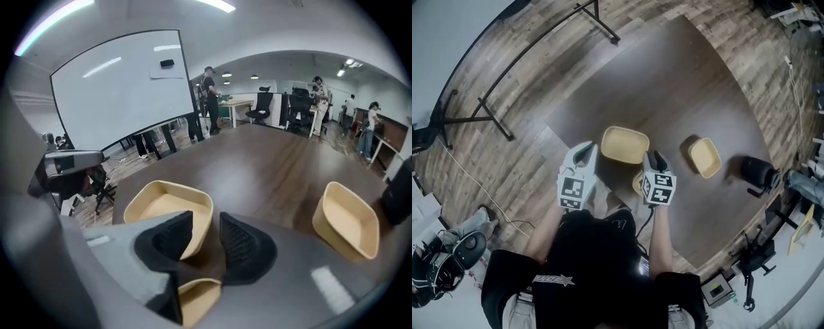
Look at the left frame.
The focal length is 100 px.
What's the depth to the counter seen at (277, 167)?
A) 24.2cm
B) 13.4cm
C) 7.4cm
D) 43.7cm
A)
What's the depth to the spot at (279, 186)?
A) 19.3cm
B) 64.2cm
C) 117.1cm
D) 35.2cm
A)
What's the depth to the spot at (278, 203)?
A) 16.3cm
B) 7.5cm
A)
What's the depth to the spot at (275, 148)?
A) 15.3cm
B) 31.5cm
B)
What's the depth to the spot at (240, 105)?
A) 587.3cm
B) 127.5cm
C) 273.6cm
C)
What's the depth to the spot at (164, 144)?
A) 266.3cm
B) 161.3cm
A)
